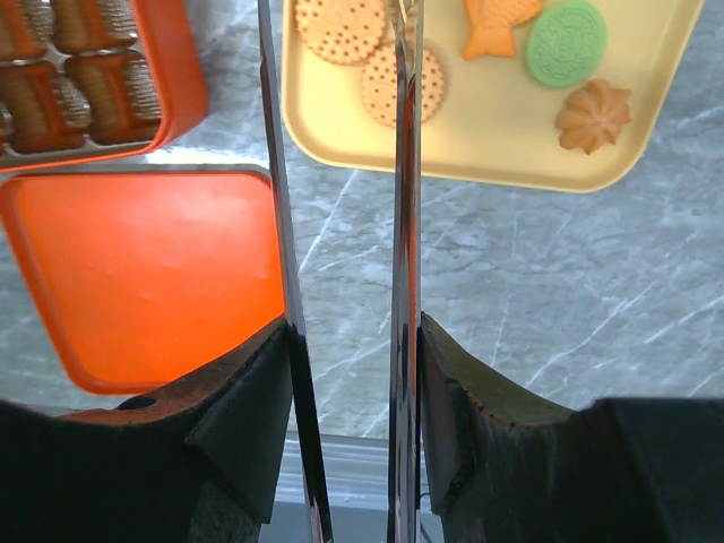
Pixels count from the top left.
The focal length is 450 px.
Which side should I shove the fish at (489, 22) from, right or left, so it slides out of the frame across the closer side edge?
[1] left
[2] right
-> 1
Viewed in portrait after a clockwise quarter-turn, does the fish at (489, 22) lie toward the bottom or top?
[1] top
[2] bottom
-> 2
